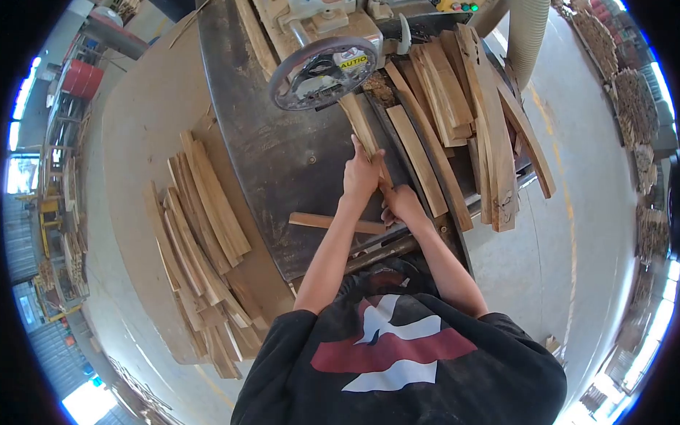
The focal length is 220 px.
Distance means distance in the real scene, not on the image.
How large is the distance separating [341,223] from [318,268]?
96 millimetres

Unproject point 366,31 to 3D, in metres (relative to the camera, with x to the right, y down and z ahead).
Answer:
(0.053, -0.373, 0.345)

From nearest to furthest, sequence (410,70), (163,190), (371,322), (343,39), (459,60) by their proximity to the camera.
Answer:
(343,39) → (371,322) → (459,60) → (410,70) → (163,190)

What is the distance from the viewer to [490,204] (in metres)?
0.40

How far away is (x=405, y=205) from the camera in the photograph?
0.45m

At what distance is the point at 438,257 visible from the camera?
0.41 m

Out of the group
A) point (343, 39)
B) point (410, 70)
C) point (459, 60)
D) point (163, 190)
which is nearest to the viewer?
point (343, 39)

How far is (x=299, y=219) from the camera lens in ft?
1.67

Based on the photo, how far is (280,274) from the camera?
1.892 ft

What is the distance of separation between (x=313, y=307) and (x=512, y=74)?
90.6 centimetres

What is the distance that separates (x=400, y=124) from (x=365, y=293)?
383mm

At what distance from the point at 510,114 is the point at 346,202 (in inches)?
22.18

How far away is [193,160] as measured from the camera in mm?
533

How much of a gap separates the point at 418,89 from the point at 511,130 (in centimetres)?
33.0

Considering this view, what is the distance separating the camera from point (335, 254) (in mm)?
415

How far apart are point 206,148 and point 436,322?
70.1 cm

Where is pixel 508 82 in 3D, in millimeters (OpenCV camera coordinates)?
(551, -424, 476)

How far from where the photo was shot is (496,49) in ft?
3.92

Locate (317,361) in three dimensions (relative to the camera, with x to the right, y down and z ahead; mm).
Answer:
(-31, 200, 251)

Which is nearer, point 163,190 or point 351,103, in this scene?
point 351,103

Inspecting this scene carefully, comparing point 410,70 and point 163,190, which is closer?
point 410,70

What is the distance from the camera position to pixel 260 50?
40.2 cm
